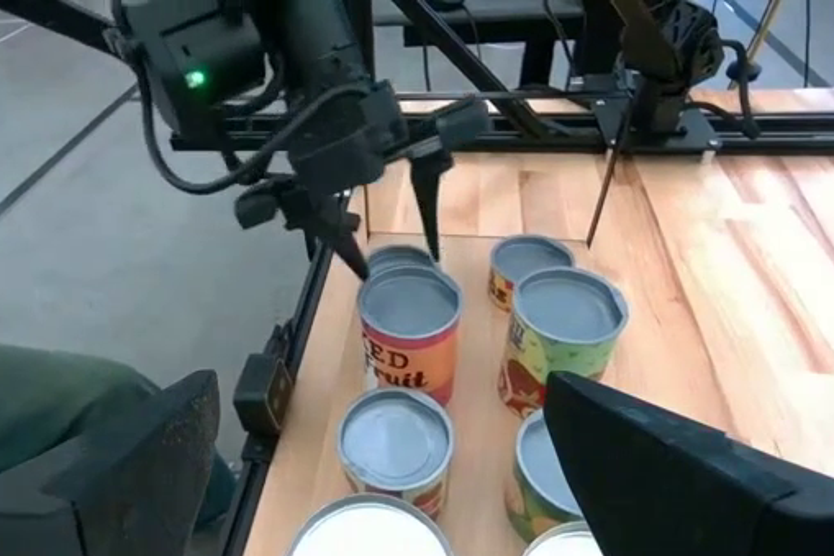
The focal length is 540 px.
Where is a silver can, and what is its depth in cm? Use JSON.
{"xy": [371, 546], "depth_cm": 21.8}
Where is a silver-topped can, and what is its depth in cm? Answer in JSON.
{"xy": [397, 428], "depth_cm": 30.3}
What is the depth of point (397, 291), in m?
0.340
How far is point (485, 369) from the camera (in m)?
0.425
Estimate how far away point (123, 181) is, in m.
2.347
